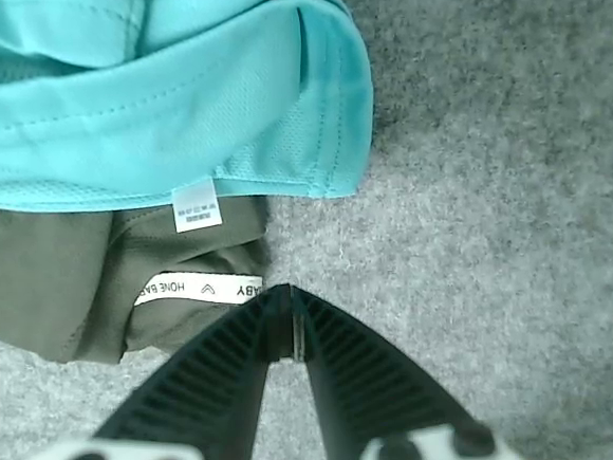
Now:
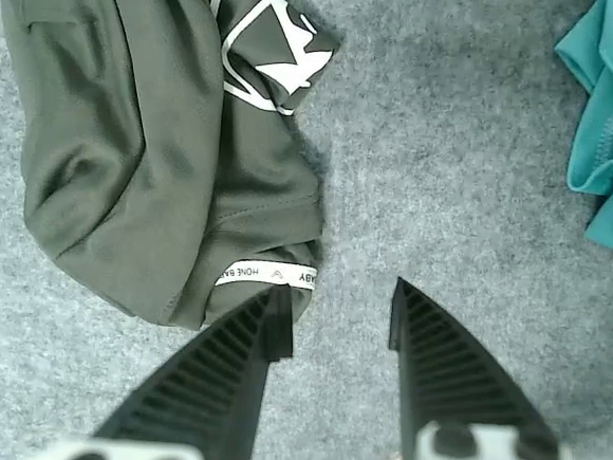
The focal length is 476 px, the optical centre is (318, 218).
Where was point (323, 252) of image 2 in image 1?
[271, 252]
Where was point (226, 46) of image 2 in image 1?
out of view
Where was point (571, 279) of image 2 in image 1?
[582, 266]
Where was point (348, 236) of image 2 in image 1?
[300, 231]
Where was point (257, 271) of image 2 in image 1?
[183, 286]
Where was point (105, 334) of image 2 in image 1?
[13, 368]
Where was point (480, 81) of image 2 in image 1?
[459, 17]
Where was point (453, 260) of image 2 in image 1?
[435, 252]
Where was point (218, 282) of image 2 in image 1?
[138, 301]
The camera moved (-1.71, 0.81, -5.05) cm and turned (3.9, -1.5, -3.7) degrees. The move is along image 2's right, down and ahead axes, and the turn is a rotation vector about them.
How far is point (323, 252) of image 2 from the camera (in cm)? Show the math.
Same point in image 1: (271, 252)
Lens distortion: small
With the camera's turn undone = (271, 252) rotated by (-3.9, 1.5, 3.7) degrees = (280, 282)
Disparity in x = 280 - 323 = -43 px
Pixels from centre = 280 - 318 = -38 px
Depth = (focal length * move right - pixels from centre * move ahead) / disparity = (476 * (-1.71) - (-38) * (-5.05)) / (-43) = (-813.96 - 191.9) / (-43) = -1005.86 / (-43) = 23.4 cm
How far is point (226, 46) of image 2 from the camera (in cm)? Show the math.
Same point in image 1: out of view, so can't triangulate
Depth: about 18.7 cm
